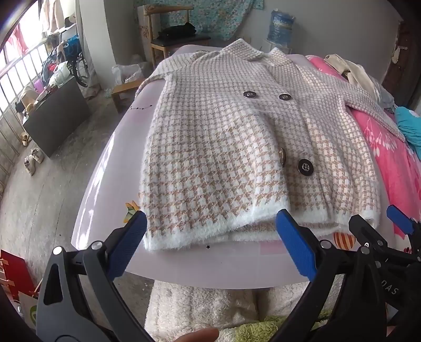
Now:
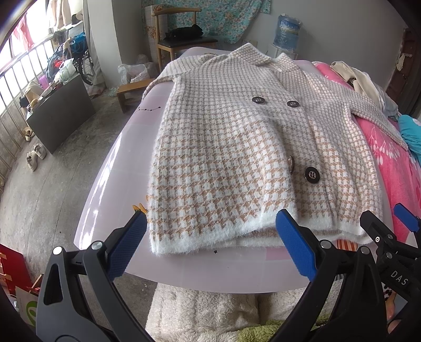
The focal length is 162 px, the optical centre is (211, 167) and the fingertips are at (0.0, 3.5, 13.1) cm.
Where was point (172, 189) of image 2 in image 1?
[162, 185]
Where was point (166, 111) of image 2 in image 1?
[158, 108]
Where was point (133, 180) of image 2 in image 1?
[126, 178]
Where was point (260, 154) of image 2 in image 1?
[251, 147]
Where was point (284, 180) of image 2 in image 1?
[275, 173]
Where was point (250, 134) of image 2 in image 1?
[241, 127]
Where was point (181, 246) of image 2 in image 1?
[172, 242]
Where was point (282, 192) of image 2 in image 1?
[274, 185]
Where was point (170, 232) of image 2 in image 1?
[161, 228]
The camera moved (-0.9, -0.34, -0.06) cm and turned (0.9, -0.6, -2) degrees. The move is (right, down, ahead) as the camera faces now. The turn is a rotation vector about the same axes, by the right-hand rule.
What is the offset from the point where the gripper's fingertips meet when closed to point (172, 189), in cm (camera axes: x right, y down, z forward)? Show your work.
Same point in image 1: (162, 185)
Lens distortion: small
With the camera's turn undone = (162, 185) rotated by (-0.9, 0.6, 2) degrees = (163, 186)
Shift in x = 163 - 172 = -9 px, too small to triangulate
Depth ≈ 17.5 cm
Right of the camera ≈ -4.4 cm
Down from the camera ≈ 2.4 cm
From the fingertips = (right, down, depth) - fingertips = (-4.4, 2.4, 17.5) - (0.0, 3.5, 13.1) = (-4.4, -1.1, 4.4) cm
Between the fingers? no
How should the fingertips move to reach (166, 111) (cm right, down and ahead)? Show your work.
Same point in image 1: (158, 108)
Lens distortion: small
With the camera's turn undone = (158, 108) rotated by (-0.9, 0.6, 2) degrees = (162, 109)
Shift in x = 162 - 166 = -4 px, too small to triangulate
Depth ≈ 25.7 cm
Right of the camera ≈ -7.6 cm
Down from the camera ≈ -9.7 cm
From the fingertips = (right, down, depth) - fingertips = (-7.6, -9.7, 25.7) - (0.0, 3.5, 13.1) = (-7.6, -13.2, 12.6) cm
Between the fingers? no
